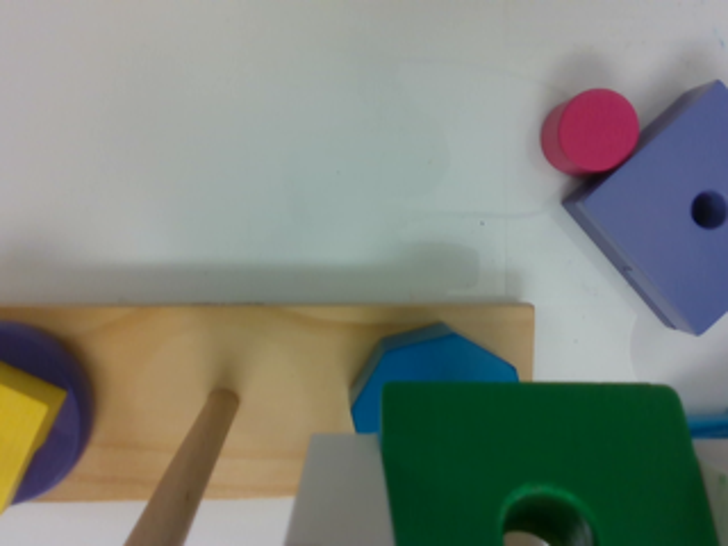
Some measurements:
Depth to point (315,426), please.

308 millimetres

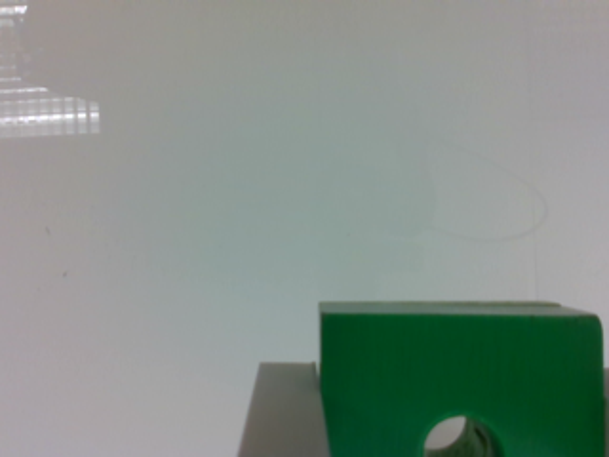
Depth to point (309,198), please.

381 millimetres

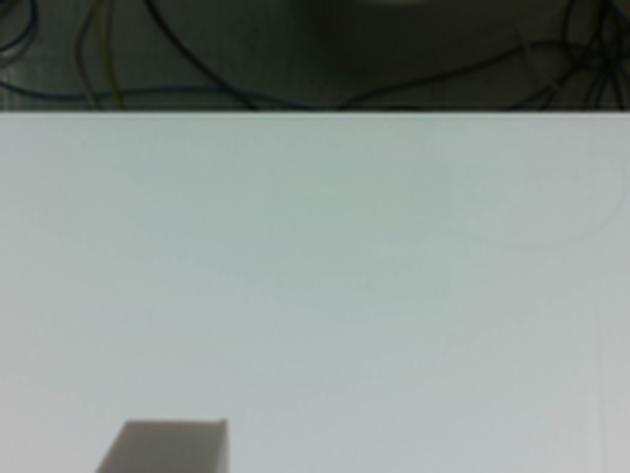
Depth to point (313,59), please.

1443 millimetres

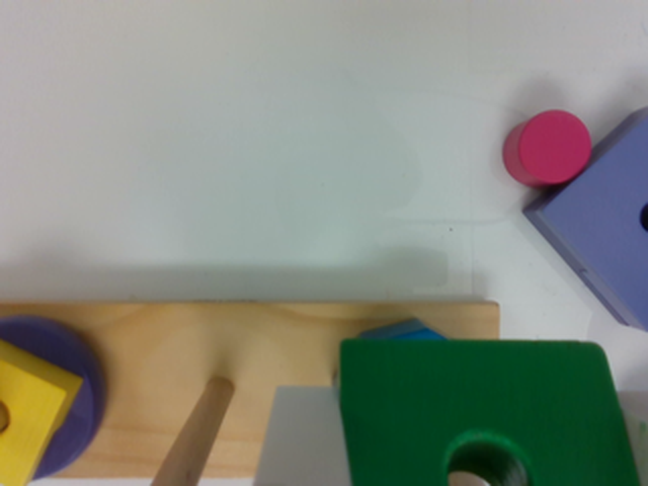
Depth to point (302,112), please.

317 millimetres

